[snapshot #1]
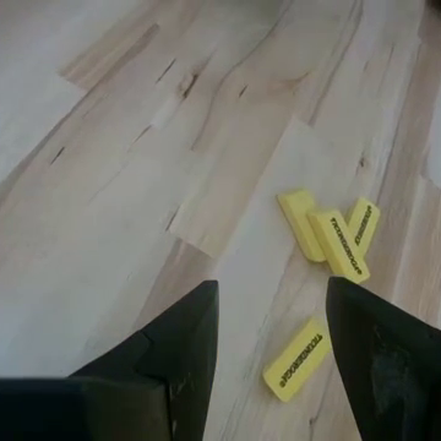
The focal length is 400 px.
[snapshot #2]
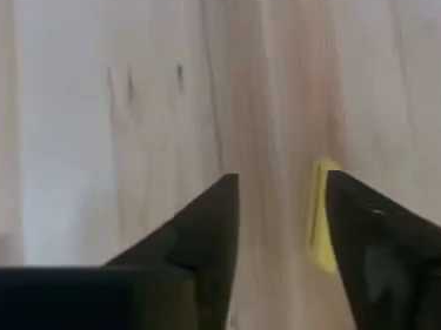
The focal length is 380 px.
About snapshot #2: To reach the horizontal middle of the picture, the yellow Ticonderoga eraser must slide left.
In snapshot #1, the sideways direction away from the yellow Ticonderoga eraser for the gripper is left.
